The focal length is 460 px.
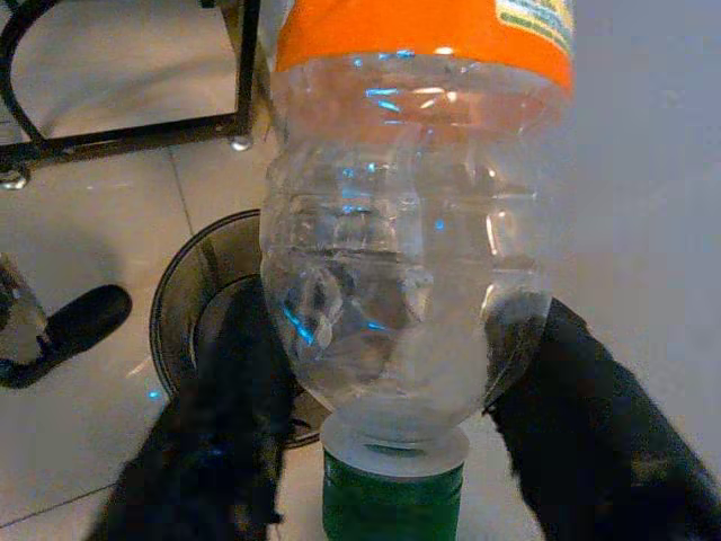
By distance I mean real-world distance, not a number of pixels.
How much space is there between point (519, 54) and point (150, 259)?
2.333 ft

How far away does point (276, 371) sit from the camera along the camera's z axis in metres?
0.072

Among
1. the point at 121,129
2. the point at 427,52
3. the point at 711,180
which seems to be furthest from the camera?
the point at 121,129

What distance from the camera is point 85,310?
64.2 centimetres

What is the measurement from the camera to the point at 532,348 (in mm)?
75

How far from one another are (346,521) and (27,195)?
0.777 meters

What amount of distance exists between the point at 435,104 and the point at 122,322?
2.284ft

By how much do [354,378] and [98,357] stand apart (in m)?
0.682

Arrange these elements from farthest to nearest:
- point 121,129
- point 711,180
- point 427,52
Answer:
1. point 121,129
2. point 711,180
3. point 427,52

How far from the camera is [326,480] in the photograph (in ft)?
0.257

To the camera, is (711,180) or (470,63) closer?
(470,63)

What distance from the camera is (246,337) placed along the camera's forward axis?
73 mm

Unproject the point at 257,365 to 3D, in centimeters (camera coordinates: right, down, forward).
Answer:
(-1.6, 1.5, 7.0)

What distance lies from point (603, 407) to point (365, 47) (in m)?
0.059

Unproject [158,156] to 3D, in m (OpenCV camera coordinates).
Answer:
(-0.321, -0.176, 0.726)

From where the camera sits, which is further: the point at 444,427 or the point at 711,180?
the point at 711,180

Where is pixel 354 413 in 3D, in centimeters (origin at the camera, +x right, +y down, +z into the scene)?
(-0.1, 2.4, 7.3)

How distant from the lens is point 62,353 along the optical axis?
24.50 inches

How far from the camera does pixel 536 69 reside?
63 millimetres

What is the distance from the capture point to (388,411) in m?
0.073

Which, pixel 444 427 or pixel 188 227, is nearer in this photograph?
pixel 444 427

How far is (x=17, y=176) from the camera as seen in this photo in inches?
26.14

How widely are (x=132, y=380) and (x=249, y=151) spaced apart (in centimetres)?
39.7
